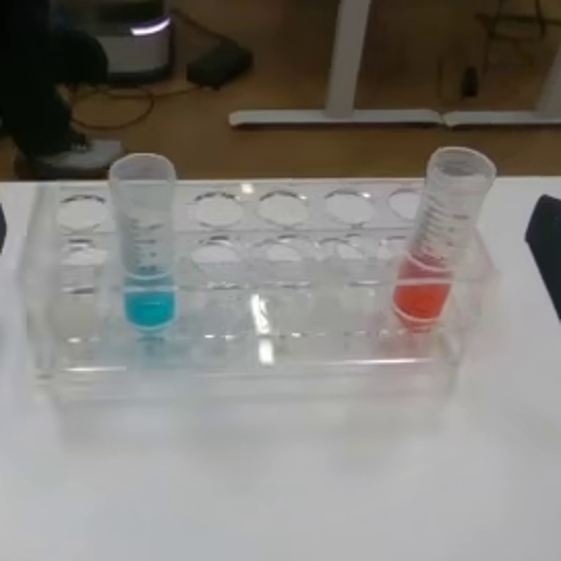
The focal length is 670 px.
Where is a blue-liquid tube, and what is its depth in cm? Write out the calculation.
Location: (145, 170)
Edge pixels: (121, 242), (172, 242)
Size in pixels = 172 - 121 = 51 px
True size ~ 2.5 cm
Depth = focal length * true size / size in pixels = 670 * 2.5 / 51 = 32.8 cm
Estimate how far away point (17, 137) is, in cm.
154.7
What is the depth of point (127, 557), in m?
0.293
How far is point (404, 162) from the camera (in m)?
1.739
